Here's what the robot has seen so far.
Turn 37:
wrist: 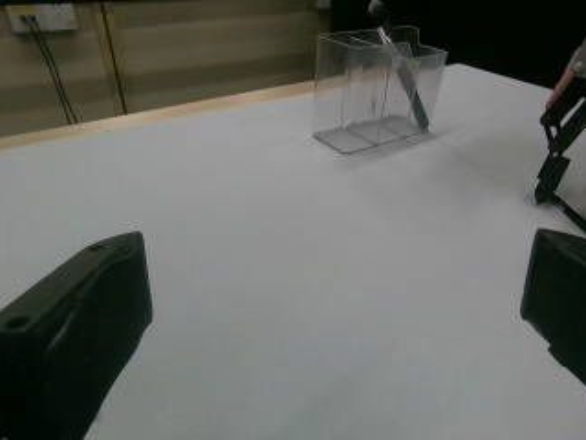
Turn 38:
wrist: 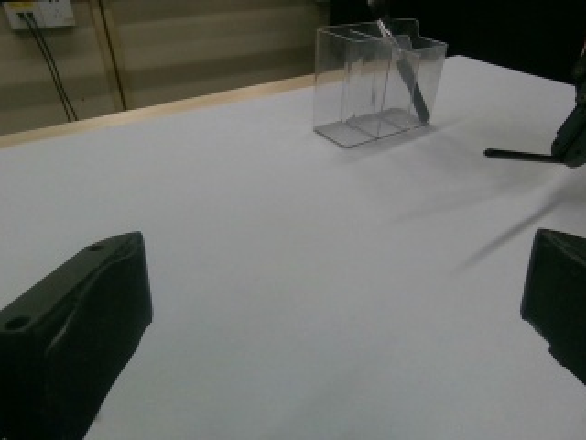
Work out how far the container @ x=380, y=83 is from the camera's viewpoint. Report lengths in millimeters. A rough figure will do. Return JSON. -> {"estimate_mm": 367}
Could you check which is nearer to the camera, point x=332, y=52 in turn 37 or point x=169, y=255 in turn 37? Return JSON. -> {"estimate": "point x=169, y=255 in turn 37"}
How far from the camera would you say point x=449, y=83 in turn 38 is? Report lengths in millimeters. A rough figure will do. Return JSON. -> {"estimate_mm": 565}
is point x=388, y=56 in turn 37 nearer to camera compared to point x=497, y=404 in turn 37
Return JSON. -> {"estimate": false}
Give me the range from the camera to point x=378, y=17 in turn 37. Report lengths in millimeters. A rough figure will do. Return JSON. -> {"estimate_mm": 399}
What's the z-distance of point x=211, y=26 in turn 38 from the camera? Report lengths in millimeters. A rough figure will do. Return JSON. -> {"estimate_mm": 1494}
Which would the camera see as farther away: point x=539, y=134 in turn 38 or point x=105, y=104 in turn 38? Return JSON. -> {"estimate": "point x=105, y=104 in turn 38"}
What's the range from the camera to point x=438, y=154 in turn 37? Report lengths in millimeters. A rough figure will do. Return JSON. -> {"estimate_mm": 399}
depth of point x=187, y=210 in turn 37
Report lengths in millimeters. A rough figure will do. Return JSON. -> {"estimate_mm": 304}
